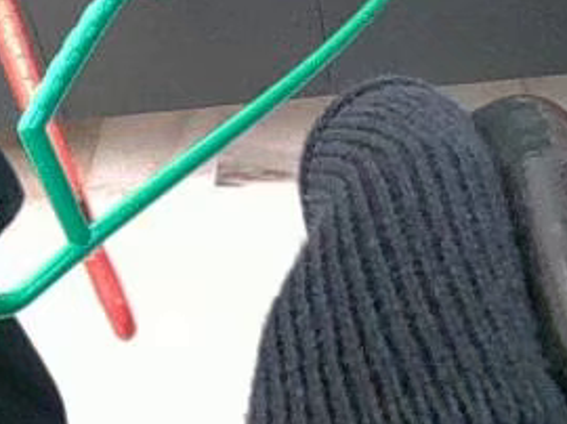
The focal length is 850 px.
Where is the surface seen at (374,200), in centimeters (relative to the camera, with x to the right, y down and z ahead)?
(0.7, -0.1, 6.6)

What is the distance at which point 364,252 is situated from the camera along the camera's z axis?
0.207 ft

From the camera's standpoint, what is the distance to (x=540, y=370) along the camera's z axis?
0.060 meters

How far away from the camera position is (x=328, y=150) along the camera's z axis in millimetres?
72

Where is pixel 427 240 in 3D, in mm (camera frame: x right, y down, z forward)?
(11, 2, 63)

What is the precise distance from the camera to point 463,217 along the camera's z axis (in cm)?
6.4

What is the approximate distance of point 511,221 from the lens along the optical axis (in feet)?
0.216

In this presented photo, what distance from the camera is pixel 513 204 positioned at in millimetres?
67

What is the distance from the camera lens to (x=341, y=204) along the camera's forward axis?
6.7 centimetres

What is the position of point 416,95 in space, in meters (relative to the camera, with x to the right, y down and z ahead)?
(0.012, -0.010, 0.076)

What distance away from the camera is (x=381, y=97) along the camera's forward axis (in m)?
0.077

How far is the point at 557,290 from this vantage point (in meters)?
0.061
